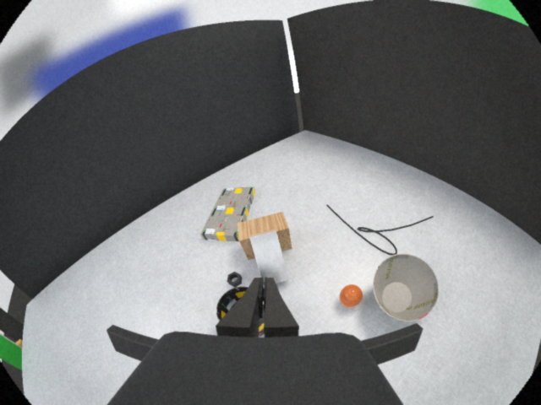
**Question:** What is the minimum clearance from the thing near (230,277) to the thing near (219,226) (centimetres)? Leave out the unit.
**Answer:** 8.6

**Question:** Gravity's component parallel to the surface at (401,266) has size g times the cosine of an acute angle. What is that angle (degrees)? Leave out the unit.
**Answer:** 32

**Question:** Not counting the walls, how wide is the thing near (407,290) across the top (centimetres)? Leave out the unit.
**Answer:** 11.8

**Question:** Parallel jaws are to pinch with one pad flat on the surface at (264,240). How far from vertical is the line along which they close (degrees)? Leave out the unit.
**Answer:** 49

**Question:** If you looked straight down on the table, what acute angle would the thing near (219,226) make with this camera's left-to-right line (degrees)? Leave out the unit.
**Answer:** 81

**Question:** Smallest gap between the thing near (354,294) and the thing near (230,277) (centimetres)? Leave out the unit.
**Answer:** 18.3

